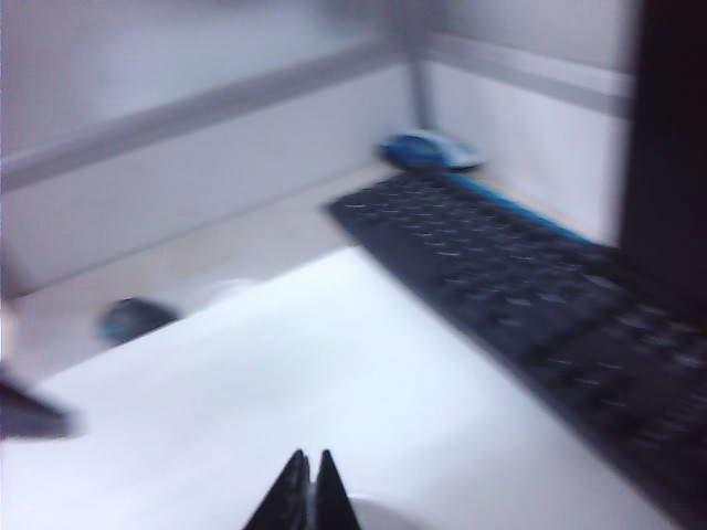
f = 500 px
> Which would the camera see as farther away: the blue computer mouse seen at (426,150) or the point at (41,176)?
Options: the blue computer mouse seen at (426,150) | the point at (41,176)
the blue computer mouse seen at (426,150)
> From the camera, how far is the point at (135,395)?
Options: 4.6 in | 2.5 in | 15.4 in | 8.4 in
15.4 in
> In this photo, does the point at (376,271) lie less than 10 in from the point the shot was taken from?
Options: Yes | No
No
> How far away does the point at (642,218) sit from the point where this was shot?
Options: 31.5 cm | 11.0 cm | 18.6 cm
31.5 cm
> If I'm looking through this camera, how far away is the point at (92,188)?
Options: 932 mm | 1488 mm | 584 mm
584 mm
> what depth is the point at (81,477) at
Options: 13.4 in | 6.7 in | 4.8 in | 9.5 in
13.4 in
